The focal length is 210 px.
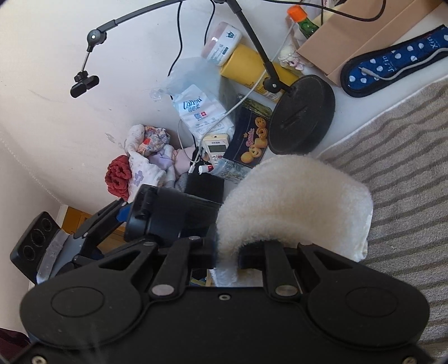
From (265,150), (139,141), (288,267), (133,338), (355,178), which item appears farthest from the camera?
(139,141)

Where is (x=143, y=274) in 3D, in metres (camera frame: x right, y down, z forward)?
(-0.031, 0.035, 0.068)

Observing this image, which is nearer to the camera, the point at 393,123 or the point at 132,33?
the point at 393,123

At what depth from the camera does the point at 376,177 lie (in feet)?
0.58

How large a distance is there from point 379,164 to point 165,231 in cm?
21.8

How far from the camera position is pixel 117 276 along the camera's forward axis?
2.27 inches

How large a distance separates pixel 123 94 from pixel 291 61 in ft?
1.77

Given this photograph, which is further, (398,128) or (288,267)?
(398,128)

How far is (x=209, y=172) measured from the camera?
1.606ft

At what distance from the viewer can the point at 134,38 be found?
397 millimetres

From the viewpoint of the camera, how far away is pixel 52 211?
2.43m

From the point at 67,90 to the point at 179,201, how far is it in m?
0.79

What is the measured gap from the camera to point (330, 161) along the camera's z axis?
251 mm

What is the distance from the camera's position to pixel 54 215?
252.6 cm

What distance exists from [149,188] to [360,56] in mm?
306

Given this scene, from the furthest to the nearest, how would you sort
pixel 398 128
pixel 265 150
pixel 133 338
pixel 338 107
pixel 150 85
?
1. pixel 150 85
2. pixel 265 150
3. pixel 338 107
4. pixel 398 128
5. pixel 133 338

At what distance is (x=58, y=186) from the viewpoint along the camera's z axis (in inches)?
71.42

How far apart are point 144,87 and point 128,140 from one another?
205mm

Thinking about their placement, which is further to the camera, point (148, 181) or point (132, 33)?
point (148, 181)

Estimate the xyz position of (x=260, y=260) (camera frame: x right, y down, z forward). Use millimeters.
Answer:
(15, 34, 85)

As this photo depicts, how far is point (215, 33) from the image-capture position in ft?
1.04

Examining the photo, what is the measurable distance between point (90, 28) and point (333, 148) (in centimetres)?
63.1

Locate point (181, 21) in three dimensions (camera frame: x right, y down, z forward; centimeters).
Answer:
(-9.8, -35.8, 35.7)
